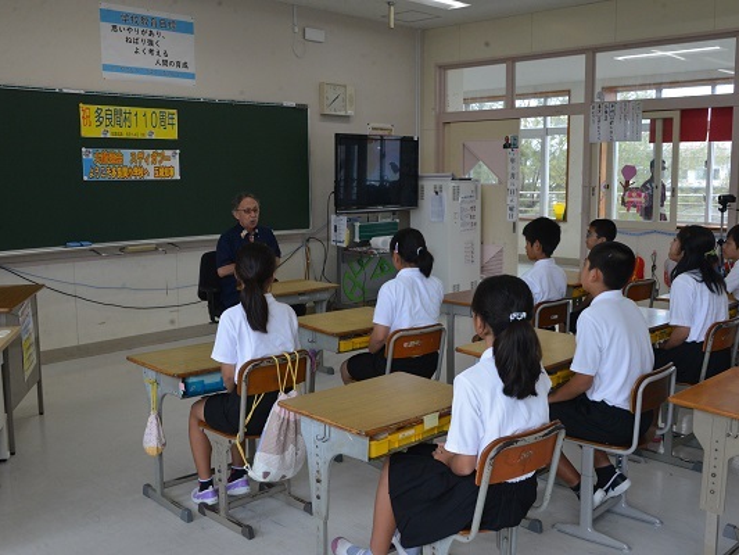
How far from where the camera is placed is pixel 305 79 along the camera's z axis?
24.4ft

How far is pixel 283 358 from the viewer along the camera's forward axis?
294cm

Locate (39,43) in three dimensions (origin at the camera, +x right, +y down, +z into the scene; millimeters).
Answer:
(-2386, -1690, 5619)

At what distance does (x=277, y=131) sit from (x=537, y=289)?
3.51m

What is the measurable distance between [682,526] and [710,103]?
4635 millimetres

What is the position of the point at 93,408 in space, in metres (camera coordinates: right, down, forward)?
(-1.69, 0.80, 4.75)

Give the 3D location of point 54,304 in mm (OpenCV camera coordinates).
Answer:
(-2382, 205, 5881)

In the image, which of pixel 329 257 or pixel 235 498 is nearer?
pixel 235 498

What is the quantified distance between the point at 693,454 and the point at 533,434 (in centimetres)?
225

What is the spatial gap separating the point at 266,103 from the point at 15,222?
2499 millimetres

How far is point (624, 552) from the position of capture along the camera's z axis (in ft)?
9.55

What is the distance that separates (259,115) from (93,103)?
5.19 ft

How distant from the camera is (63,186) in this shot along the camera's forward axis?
5.72 m

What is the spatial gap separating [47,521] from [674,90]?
6.11 meters

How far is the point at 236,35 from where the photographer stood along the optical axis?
6.84m

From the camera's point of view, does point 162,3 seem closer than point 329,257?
Yes

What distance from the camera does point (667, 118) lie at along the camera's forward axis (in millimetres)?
7010

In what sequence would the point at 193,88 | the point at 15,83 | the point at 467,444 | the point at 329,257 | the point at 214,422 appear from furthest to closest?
the point at 329,257 → the point at 193,88 → the point at 15,83 → the point at 214,422 → the point at 467,444

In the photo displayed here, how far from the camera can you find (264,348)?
3.00 m

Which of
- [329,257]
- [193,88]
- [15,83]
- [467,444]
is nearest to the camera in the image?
[467,444]

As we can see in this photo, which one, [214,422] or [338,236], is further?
[338,236]

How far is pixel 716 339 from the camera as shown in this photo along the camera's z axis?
352 cm

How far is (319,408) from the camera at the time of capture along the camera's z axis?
2.47 metres
